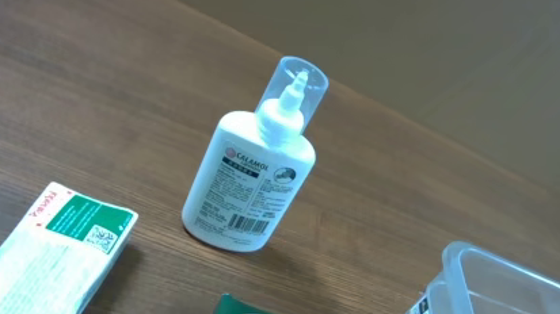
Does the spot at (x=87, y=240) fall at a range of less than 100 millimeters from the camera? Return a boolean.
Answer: False
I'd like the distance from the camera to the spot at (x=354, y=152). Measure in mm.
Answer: Roughly 495 millimeters
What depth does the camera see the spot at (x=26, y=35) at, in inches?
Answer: Roughly 16.0 inches
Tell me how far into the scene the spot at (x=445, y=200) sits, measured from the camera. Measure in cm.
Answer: Roughly 49.8 centimeters
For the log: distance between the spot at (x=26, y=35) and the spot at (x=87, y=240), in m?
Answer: Roughly 0.249 meters
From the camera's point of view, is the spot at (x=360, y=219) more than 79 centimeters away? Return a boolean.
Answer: False
